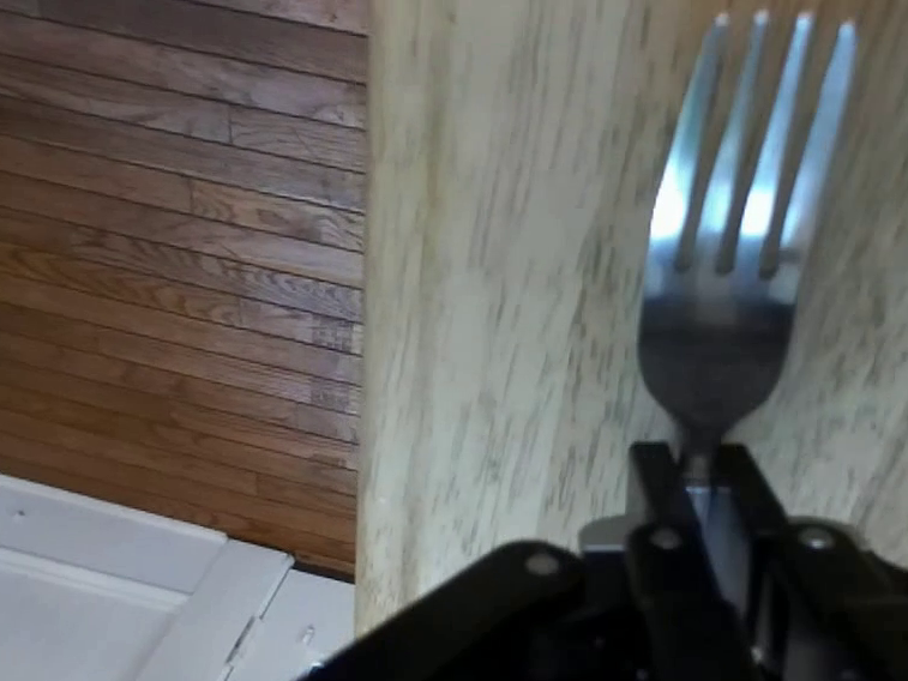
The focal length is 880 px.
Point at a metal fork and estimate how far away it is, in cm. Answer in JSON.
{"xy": [717, 311], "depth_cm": 15.4}
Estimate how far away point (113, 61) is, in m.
1.193
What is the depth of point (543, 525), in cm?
20.6
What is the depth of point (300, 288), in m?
1.356
